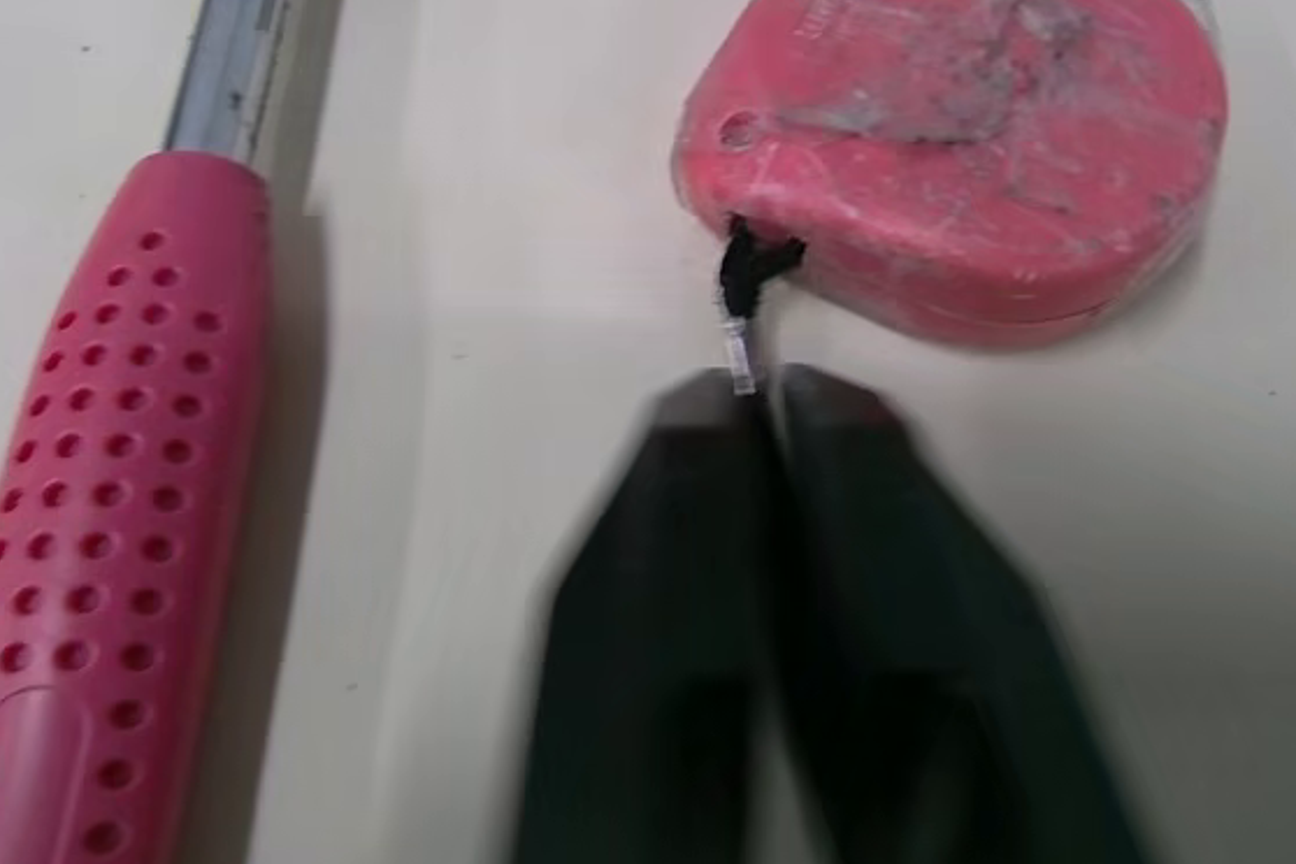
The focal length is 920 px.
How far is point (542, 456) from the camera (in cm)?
9.9
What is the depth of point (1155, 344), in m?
0.11
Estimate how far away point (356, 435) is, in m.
0.10
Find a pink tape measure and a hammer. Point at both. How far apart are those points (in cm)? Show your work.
Pink tape measure: pixel (965, 121), depth ≈ 10.0 cm
Hammer: pixel (138, 447), depth ≈ 8.6 cm
Gap across the image ≈ 8.9 cm
Depth gap = 10.0 - 8.6 = 1.4 cm
Total distance = √(gap across the image² + depth gap²) = √(8.9² + 1.4²) = 9.0 cm
